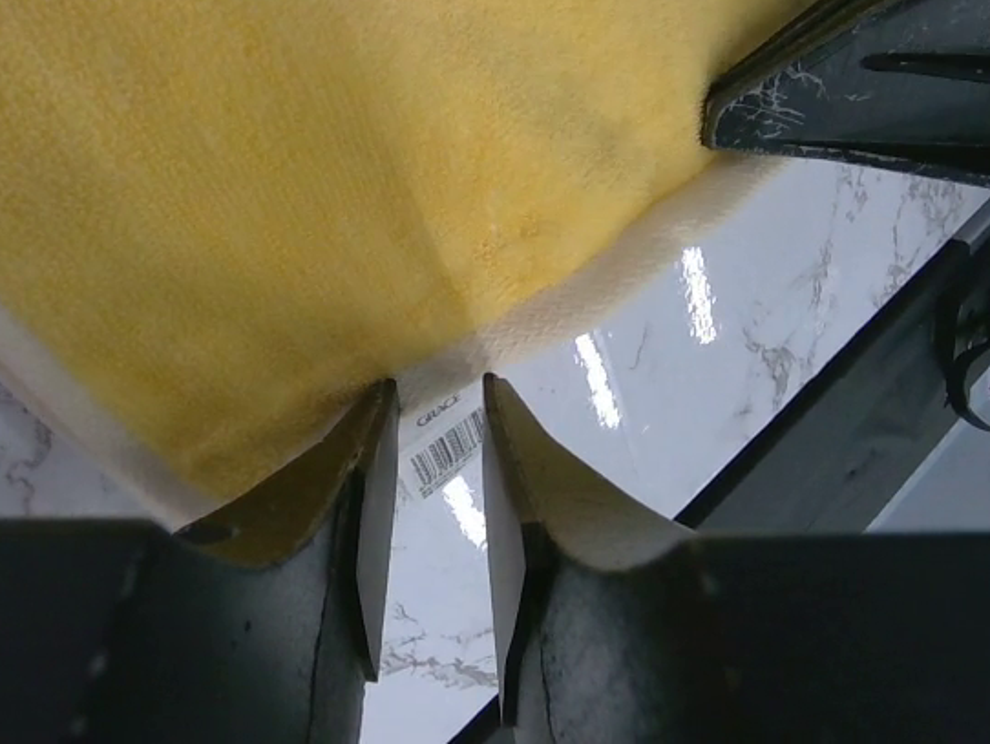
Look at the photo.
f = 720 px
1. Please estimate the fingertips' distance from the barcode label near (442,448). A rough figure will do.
Approximately 3cm
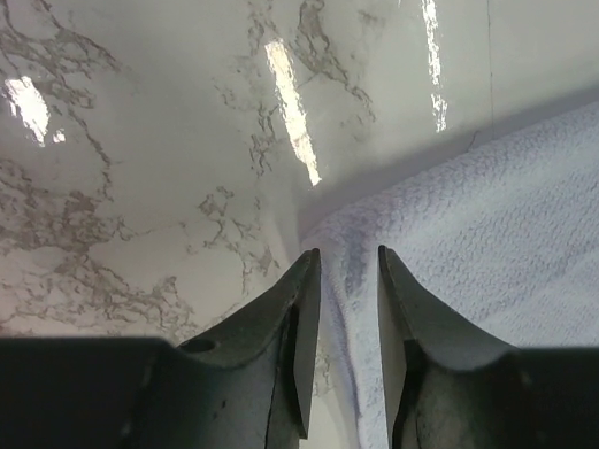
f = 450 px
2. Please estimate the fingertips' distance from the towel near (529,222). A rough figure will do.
Approximately 11cm
